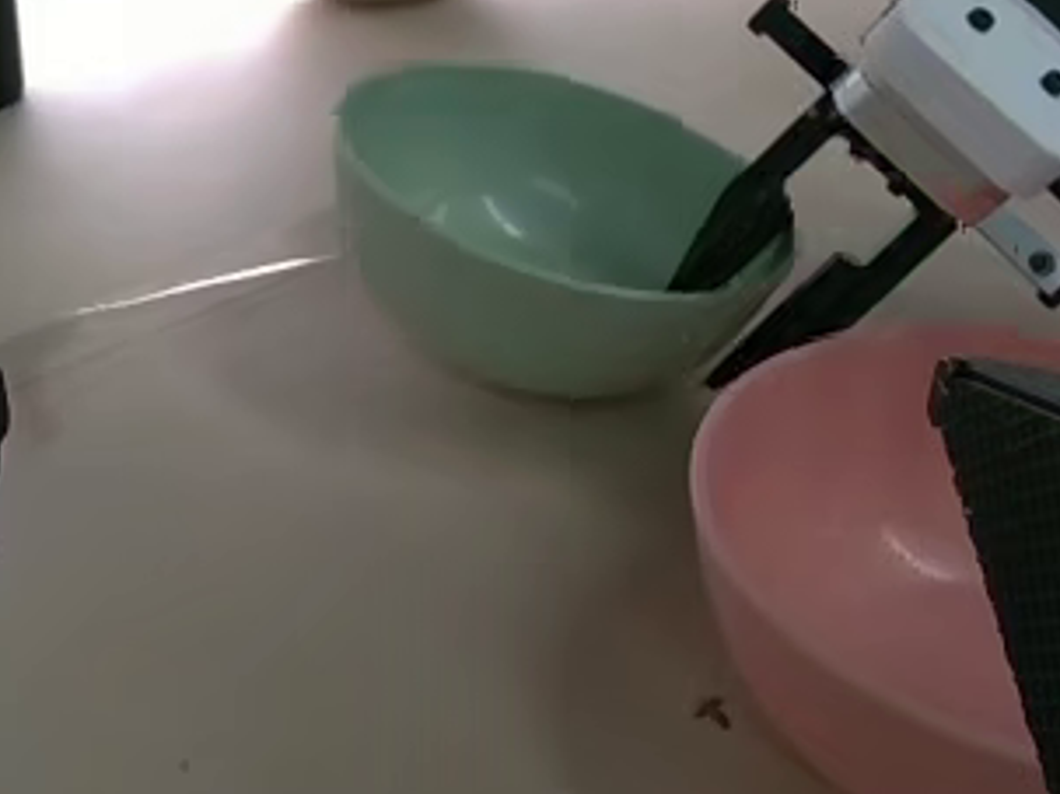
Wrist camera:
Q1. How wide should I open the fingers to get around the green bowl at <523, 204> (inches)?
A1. roughly 4.4 in

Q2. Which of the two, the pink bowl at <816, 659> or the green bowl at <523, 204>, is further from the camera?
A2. the green bowl

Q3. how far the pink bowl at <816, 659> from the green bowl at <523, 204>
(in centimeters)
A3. roughly 22.5 cm

